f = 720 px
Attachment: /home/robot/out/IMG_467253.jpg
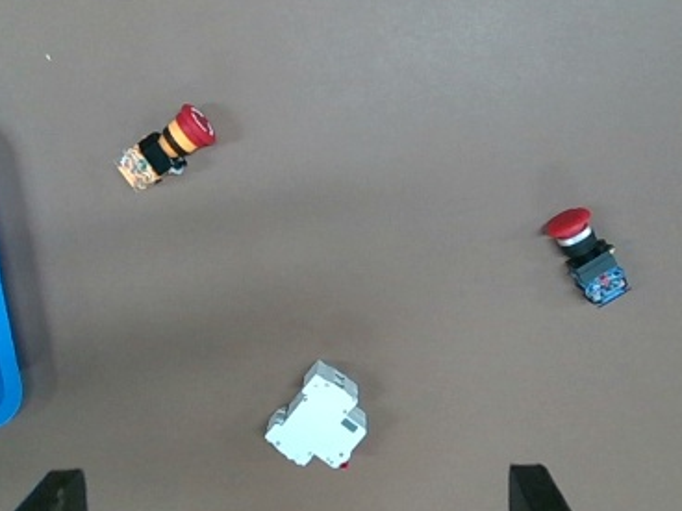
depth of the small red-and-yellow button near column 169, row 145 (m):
0.570
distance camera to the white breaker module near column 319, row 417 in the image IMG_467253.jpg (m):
0.607
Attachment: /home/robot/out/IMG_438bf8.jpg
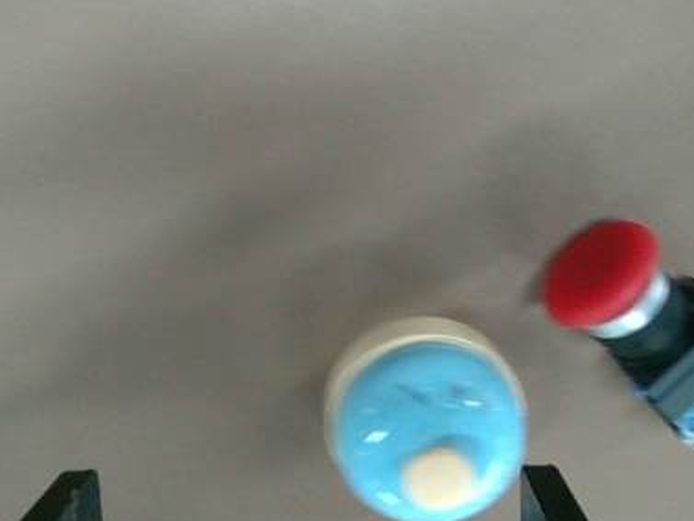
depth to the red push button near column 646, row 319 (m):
0.201
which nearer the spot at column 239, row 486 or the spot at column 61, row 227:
spot at column 61, row 227
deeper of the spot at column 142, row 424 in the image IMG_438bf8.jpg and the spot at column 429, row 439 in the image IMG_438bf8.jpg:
spot at column 142, row 424 in the image IMG_438bf8.jpg
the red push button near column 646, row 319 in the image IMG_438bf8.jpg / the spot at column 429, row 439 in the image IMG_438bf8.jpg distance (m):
0.070
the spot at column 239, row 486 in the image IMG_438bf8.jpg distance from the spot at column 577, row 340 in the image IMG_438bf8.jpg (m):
0.125
